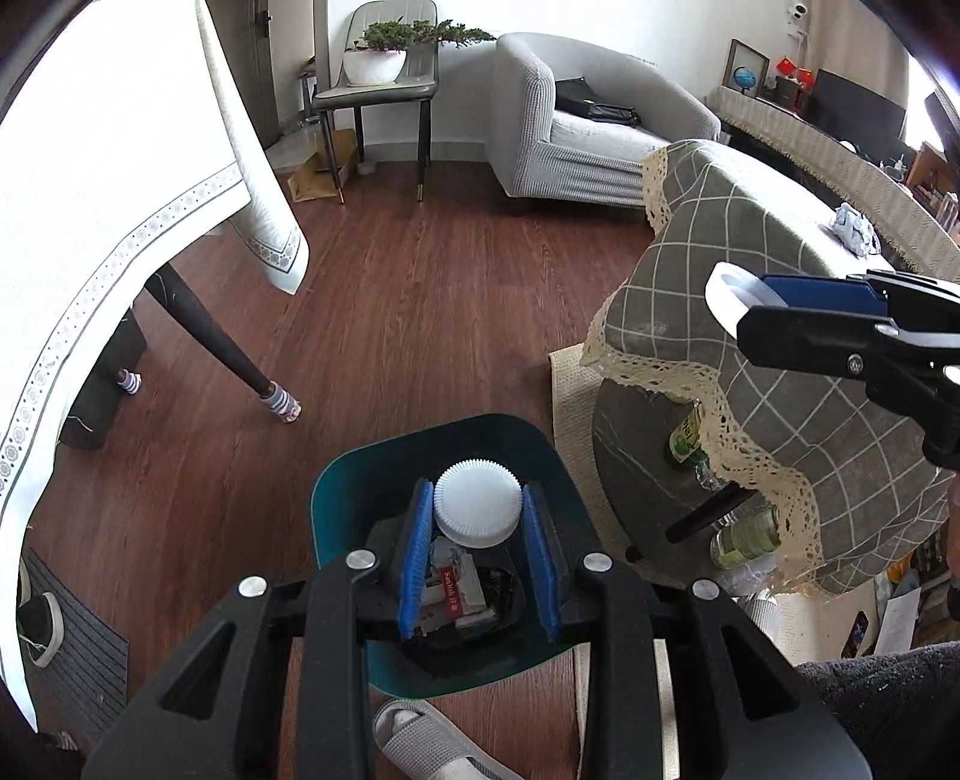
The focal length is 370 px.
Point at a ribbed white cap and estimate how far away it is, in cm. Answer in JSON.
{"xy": [479, 503], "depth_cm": 11.9}
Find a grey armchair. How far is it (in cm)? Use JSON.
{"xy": [576, 150], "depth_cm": 86.4}
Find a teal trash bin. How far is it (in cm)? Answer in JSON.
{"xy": [360, 480], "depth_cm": 34.4}
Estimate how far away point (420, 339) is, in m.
0.777
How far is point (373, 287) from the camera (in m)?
0.873
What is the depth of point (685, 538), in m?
0.403
